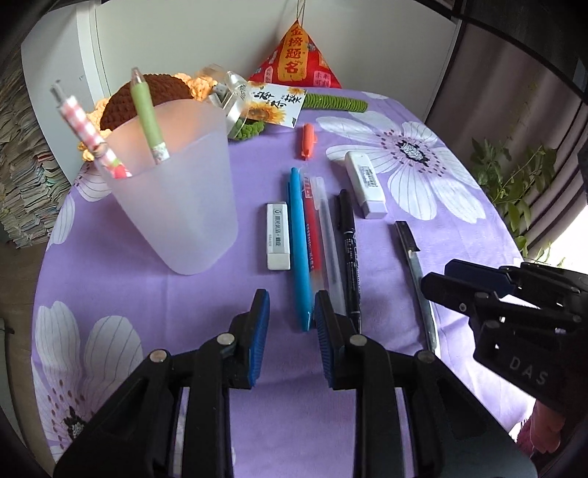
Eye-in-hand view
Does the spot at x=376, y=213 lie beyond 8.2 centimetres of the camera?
Yep.
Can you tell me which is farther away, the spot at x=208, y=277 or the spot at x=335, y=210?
The spot at x=335, y=210.
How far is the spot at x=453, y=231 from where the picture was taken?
19.7 centimetres.
